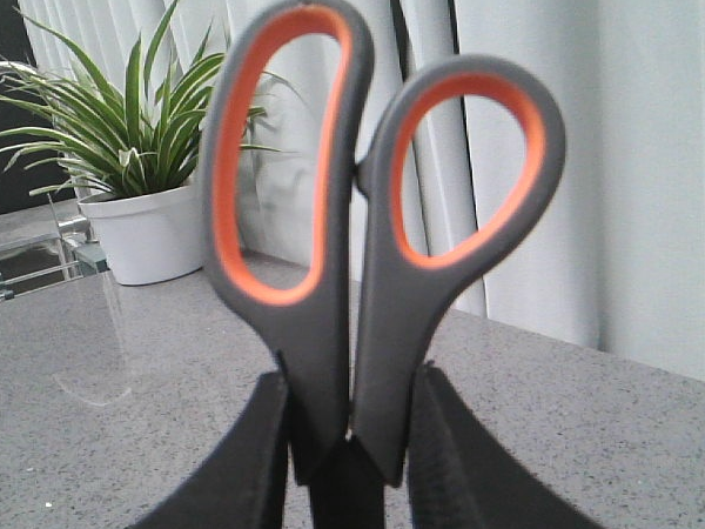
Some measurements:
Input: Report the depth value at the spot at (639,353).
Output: 46.5 centimetres
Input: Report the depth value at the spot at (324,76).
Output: 69.0 centimetres
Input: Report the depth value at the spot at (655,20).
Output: 39.7 centimetres
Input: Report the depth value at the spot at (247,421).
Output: 9.3 centimetres
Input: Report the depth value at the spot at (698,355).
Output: 40.9 centimetres
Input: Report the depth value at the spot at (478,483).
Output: 7.4 centimetres
